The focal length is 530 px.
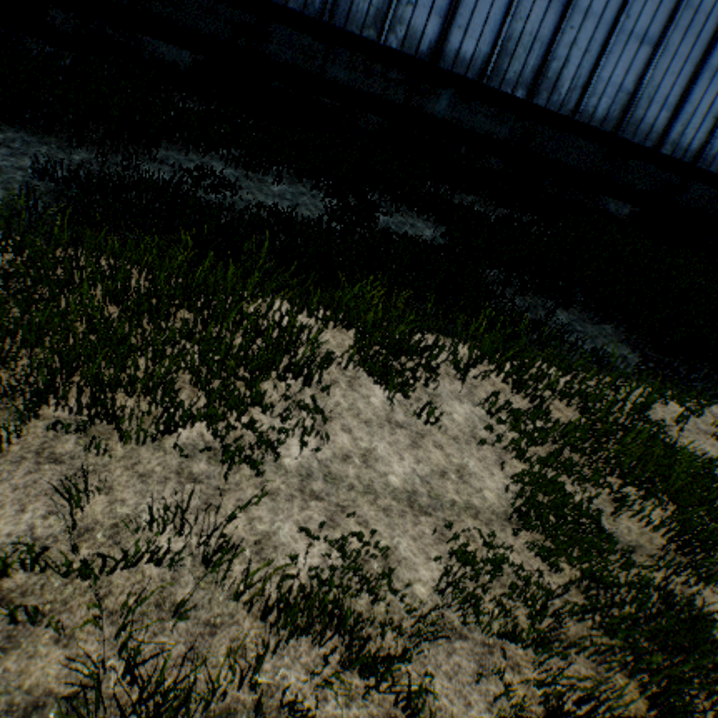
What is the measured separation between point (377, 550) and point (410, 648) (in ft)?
2.56

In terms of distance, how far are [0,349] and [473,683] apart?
407 cm

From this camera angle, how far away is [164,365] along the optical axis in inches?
187

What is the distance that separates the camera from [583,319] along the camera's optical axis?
31.8 feet

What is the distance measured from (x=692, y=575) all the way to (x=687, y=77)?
48.9 feet

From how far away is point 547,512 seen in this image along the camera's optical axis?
5.28 metres

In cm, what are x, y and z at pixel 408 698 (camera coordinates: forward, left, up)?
(332, -28, -201)

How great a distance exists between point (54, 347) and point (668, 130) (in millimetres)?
16996

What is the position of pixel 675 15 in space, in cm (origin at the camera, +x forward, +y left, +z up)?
(1399, -808, 887)

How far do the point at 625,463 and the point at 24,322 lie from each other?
623cm

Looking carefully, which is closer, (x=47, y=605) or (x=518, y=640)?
(x=47, y=605)

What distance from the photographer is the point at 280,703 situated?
316 centimetres

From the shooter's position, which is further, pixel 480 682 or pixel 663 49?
pixel 663 49

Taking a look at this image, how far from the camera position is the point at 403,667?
3.66 meters

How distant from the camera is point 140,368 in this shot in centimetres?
437

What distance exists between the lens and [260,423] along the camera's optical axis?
4.77 meters

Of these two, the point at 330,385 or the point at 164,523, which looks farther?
the point at 330,385

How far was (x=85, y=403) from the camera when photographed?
162 inches

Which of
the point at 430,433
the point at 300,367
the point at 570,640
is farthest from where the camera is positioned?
the point at 430,433

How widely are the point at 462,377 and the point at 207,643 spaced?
14.2ft

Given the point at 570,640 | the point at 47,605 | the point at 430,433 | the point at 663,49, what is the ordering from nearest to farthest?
the point at 47,605, the point at 570,640, the point at 430,433, the point at 663,49

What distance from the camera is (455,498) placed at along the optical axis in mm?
5035

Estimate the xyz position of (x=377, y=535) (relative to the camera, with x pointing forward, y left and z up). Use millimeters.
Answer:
(4371, -126, -1399)
